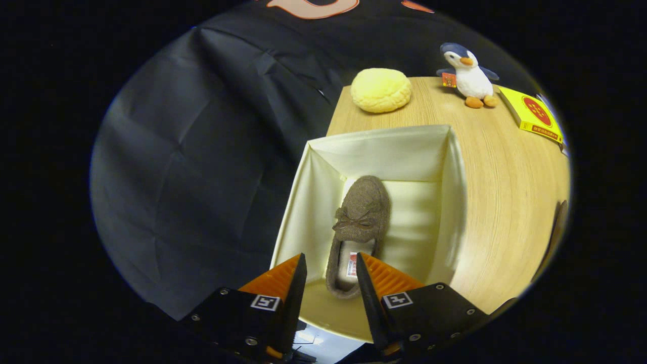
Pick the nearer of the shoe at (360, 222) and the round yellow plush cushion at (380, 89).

The shoe is closer to the camera.

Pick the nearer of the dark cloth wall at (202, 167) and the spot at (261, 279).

The spot at (261, 279) is closer to the camera.

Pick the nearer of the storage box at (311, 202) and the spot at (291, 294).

The spot at (291, 294) is closer to the camera.

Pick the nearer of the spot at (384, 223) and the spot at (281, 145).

The spot at (384, 223) is closer to the camera.

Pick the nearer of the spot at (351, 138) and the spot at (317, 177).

The spot at (351, 138) is closer to the camera.

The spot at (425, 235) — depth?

23.8 cm or so.

